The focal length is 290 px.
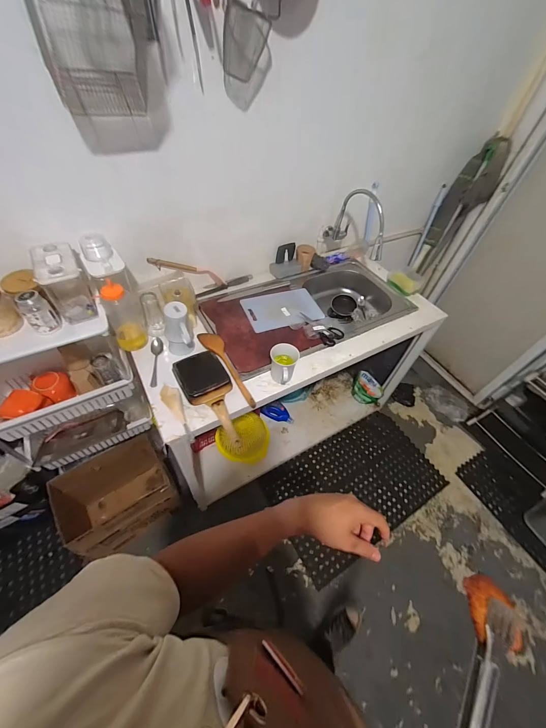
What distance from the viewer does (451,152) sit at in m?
1.341

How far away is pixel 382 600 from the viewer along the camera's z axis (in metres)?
1.197

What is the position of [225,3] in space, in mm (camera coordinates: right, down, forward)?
(-105, -798, 633)

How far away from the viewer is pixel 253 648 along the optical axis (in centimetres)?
25.9

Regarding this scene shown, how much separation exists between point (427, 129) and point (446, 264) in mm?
718

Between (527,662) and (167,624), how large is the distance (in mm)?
1605

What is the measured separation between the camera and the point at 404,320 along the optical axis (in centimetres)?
114.1

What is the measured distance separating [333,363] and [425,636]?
3.734ft

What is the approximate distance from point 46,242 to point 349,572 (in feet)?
5.385

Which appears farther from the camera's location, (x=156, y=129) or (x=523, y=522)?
(x=523, y=522)

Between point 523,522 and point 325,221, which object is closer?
point 325,221

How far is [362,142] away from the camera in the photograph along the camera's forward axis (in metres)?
1.133

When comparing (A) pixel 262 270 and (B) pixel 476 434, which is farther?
(B) pixel 476 434

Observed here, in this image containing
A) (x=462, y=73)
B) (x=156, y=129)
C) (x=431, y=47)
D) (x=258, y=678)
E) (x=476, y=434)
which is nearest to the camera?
(x=258, y=678)

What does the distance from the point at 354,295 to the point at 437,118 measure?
79.6 centimetres

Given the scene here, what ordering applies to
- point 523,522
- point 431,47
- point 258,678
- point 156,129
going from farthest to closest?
1. point 523,522
2. point 431,47
3. point 156,129
4. point 258,678

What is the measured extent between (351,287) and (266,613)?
142.2 cm

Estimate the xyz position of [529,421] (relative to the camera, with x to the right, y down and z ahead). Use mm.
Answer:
(1442, 321, 1604)

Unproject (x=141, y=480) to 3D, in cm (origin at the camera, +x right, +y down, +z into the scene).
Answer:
(-65.2, 57.6, 141.7)

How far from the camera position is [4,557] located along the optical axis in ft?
3.831

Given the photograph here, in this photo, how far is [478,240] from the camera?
4.914 ft

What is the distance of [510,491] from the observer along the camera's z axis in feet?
4.920

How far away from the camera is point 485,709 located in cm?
37.3
